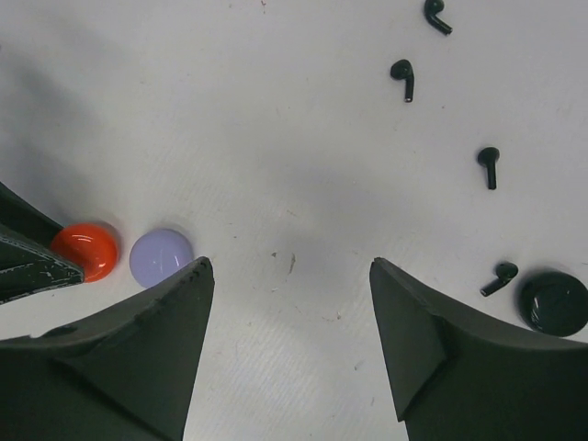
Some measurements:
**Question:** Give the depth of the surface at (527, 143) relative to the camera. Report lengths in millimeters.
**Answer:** 278 mm

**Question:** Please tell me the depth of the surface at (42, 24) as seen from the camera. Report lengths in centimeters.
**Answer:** 30.9 cm

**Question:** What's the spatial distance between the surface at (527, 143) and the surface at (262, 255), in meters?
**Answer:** 0.228 m

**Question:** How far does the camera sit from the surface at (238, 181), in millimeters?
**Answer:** 294 mm

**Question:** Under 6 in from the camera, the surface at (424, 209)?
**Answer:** Nope

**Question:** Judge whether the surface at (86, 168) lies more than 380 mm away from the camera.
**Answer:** Nope

